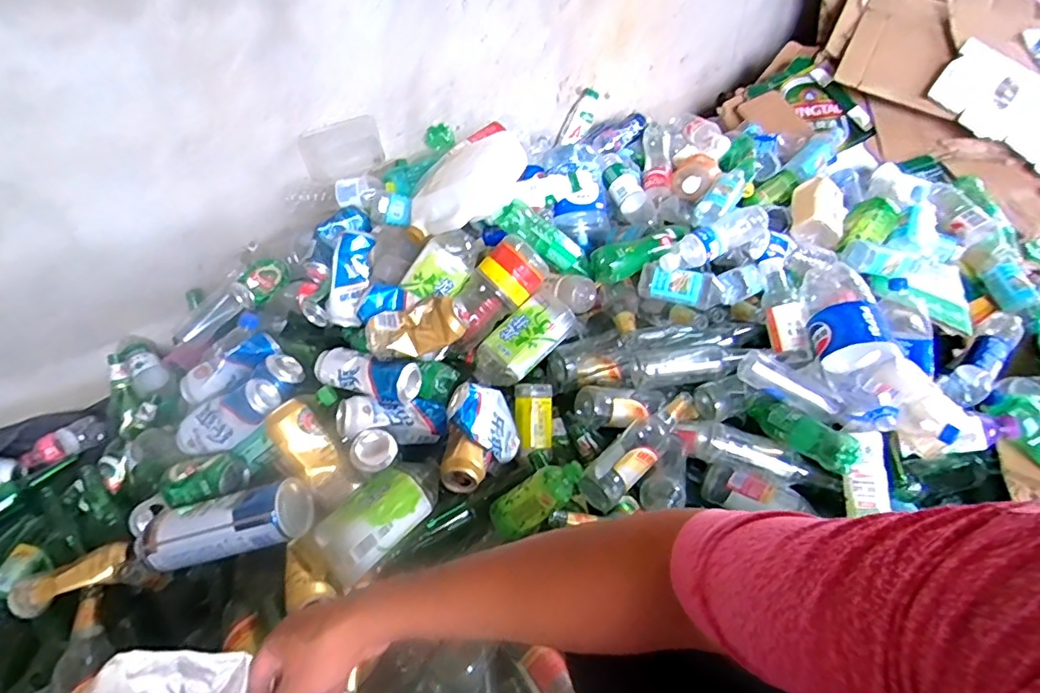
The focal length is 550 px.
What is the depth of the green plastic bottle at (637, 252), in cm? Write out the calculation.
Endpoints: (589, 263), (684, 234)
Real size ≈ 18.5 cm
Size in the image = √((684 − 589)² + (263 − 234)²) = 99 px
Distance = focal length × real size / size in the image = 550 × 18.5 / 99 = 102.8 cm
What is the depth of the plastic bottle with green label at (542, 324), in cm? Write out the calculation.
Endpoints: (479, 382), (590, 279)
Real size ≈ 26.8 cm
Size in the image = √((590 − 479)² + (382 − 279)²) = 151 px
Distance = focal length × real size / size in the image = 550 × 26.8 / 151 = 97.6 cm
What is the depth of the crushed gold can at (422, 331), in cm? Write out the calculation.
Endpoints: (369, 350), (464, 320)
Real size ≈ 15.7 cm
Size in the image = √((464 − 369)² + (350 − 320)²) = 100 px
Distance = focal length × real size / size in the image = 550 × 15.7 / 100 = 86.3 cm
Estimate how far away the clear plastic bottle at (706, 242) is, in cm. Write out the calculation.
Endpoints: (661, 267), (768, 213)
Real size ≈ 21.9 cm
Size in the image = √((768 − 661)² + (267 − 213)²) = 120 px
Distance = focal length × real size / size in the image = 550 × 21.9 / 120 = 100.4 cm
